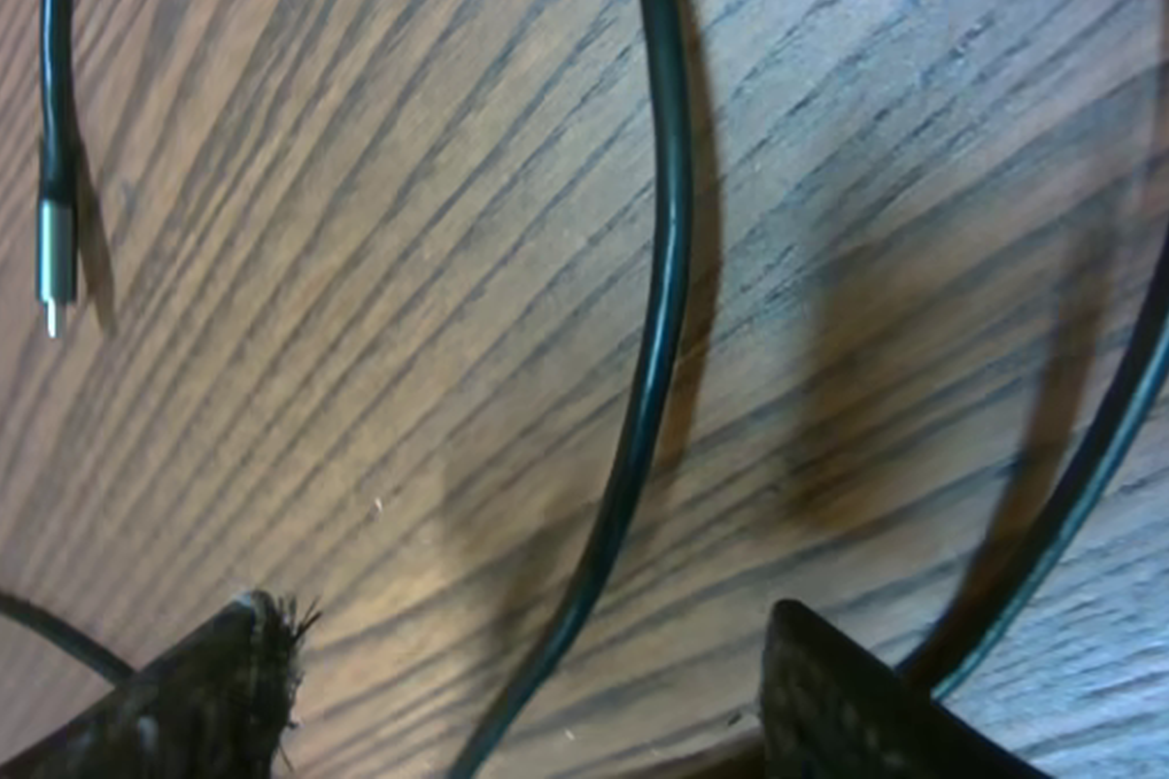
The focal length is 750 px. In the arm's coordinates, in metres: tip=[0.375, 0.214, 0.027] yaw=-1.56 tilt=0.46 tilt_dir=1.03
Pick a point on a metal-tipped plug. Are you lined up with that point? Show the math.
Metal-tipped plug: pixel (56, 214)
Spot straight below the gripper: (615, 533)
Error right in the picture ≈ -0.128 m
Error up in the picture ≈ 0.052 m
Picture right, in the arm's axes = (cos(yaw), sin(yaw)) = (cos(-1.56), sin(-1.56)) = (0.011, -1.000)
Picture up, in the arm's axes = (-sin(yaw), cos(yaw)) = (1.000, 0.011)
Move = error right × picture right + error up × picture up = -0.128 × (0.011, -1.000) + 0.052 × (1.000, 0.011) = (0.051, 0.129) m
New position = tip + move = (0.375, 0.214) + (0.051, 0.129) = (0.426, 0.343) m
Distance to move = √(0.051² + 0.129²) = 0.139 m
Lined up (within 0.02 m)? 0.139 ≥ 0.02, so no
